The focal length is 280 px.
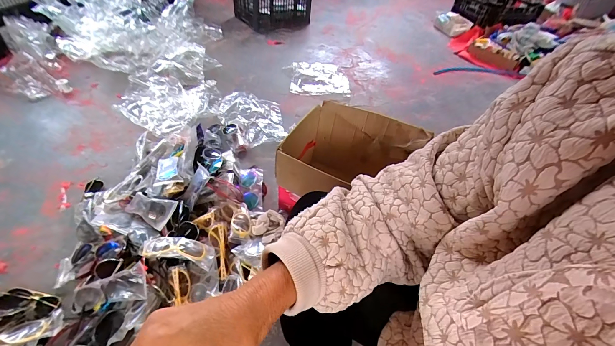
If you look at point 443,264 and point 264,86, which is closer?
point 443,264

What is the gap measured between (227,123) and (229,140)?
103mm

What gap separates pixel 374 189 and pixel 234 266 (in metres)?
0.559

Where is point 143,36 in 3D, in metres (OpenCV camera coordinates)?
(-0.820, -0.682, 1.386)

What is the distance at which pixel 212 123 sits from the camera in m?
1.114

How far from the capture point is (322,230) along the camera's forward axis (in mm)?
251

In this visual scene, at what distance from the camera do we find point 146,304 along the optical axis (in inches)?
23.93

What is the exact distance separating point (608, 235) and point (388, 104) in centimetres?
142.0

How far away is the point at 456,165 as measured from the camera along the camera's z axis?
24.6 cm

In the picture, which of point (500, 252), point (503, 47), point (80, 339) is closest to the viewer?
point (500, 252)

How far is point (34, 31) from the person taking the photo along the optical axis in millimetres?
1307

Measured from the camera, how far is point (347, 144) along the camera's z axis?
956mm

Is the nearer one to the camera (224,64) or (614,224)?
(614,224)

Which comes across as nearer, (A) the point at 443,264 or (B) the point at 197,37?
(A) the point at 443,264

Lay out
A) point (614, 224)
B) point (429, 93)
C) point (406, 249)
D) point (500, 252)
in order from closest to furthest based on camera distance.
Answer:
point (614, 224) < point (500, 252) < point (406, 249) < point (429, 93)

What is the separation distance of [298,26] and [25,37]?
148.2 centimetres

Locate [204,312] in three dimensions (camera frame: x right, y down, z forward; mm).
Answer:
(-74, 101, 199)

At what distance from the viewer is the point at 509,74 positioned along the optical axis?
2.003 metres

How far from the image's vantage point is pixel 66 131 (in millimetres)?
1052

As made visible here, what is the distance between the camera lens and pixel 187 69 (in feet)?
4.339

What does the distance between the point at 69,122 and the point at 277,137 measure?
0.812 metres

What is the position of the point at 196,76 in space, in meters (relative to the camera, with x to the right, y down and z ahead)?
(-0.537, -0.466, 1.333)

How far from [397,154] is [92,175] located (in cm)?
99.0
